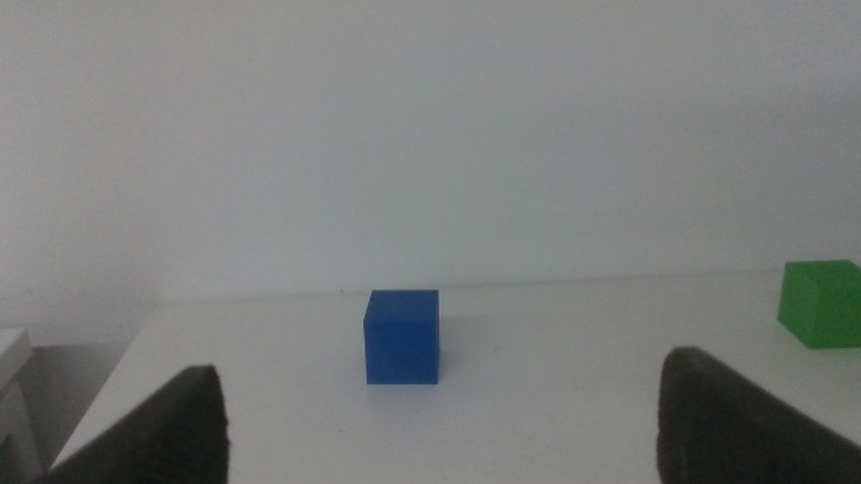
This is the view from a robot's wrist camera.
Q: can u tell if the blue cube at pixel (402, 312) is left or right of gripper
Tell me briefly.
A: That's left.
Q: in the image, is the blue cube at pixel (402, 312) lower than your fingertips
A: No.
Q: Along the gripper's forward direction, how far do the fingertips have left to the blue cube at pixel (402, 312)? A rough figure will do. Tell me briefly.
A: Estimated 14 inches.
